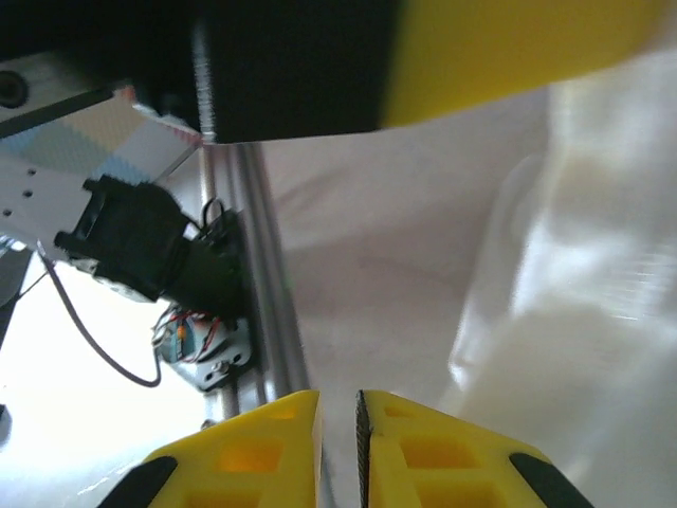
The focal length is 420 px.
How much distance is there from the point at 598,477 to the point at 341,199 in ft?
0.884

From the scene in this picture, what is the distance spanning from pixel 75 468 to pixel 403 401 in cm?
50.3

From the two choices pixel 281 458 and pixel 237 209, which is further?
pixel 237 209

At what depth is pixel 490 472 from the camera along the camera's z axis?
5.9 centimetres

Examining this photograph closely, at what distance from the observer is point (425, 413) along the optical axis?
0.255ft

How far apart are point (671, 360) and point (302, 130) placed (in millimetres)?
217

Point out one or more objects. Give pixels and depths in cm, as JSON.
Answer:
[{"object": "metal rail", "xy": [277, 319], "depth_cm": 35.9}, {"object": "t-shirt", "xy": [571, 275], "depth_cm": 23.4}]

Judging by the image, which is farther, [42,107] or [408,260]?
[408,260]

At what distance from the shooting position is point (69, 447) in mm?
467

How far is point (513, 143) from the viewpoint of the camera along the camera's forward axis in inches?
11.65

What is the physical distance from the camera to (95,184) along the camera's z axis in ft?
1.008

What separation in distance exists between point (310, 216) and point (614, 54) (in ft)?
1.125

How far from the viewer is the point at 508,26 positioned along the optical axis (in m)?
0.050

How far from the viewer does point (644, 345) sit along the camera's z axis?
7.86 inches

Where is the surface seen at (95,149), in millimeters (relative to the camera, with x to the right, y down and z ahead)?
(-346, -154, 599)

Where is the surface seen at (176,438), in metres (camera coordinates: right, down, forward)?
(-0.141, 0.164, 0.369)

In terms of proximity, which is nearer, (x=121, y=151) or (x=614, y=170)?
(x=614, y=170)

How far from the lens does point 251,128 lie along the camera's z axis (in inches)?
2.68
